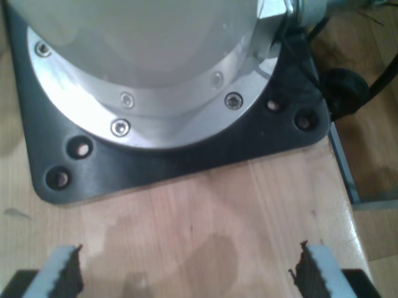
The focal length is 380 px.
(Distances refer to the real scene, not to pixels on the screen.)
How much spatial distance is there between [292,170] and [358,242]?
0.152ft

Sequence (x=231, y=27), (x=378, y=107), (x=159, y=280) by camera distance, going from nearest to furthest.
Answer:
(x=231, y=27), (x=159, y=280), (x=378, y=107)

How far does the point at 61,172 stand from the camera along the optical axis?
185 millimetres

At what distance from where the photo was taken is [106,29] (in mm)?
104

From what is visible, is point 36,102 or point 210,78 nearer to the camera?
point 210,78

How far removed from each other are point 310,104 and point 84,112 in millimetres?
111

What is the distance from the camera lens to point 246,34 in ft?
0.479

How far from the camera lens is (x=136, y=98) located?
15.7 cm

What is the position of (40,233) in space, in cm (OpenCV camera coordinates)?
(-7.7, 3.9, 18.4)

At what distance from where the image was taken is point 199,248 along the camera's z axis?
0.184 meters

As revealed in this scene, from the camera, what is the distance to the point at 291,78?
0.195 metres

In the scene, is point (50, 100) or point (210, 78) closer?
point (210, 78)

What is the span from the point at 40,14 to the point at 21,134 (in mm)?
102

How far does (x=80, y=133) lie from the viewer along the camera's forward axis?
187mm

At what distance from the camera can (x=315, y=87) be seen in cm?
19.2

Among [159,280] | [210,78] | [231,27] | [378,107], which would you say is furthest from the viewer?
[378,107]

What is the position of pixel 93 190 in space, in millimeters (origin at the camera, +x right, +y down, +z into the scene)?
(-51, 19, 184)

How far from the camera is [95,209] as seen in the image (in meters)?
0.186

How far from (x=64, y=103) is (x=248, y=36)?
3.55 inches

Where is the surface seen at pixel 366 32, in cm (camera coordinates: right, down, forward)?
(45.2, -32.4, 104.2)

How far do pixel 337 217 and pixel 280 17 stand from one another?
100 mm

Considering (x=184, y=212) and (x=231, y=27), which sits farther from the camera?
(x=184, y=212)

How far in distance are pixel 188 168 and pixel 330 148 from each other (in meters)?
0.073
